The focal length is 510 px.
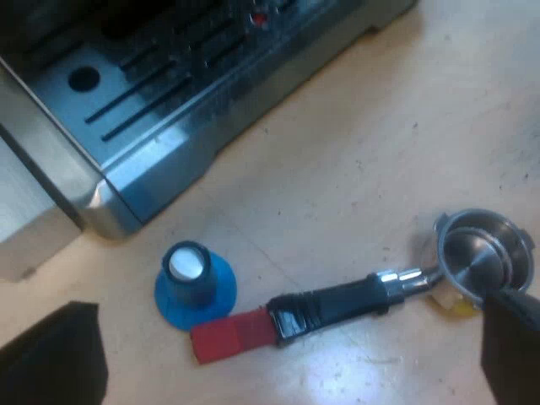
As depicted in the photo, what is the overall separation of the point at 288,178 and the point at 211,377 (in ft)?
0.458

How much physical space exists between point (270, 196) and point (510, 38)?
0.766 ft

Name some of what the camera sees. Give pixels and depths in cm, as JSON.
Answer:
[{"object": "espresso machine", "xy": [170, 127], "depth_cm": 30.1}, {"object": "blue tamper", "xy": [193, 283], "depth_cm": 25.9}, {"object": "table", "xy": [354, 168], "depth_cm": 36.0}]

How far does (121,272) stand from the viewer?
32.6 centimetres

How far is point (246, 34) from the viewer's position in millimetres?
323

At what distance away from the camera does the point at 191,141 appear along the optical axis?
306 millimetres

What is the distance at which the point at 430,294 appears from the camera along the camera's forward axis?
31.9 centimetres

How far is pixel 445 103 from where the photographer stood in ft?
1.253

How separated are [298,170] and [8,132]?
0.180 m

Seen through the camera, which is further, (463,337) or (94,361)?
(463,337)

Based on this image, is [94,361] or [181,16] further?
[181,16]

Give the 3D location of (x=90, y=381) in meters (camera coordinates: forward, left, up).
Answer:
(0.112, 0.040, -0.036)

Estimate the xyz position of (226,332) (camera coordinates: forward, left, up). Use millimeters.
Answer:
(290, 28, -67)

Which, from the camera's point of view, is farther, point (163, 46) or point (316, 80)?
point (316, 80)

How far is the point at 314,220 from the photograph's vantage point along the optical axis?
345 mm

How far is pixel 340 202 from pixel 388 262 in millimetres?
52

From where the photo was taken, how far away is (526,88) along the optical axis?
0.391 m

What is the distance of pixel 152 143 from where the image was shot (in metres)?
0.297
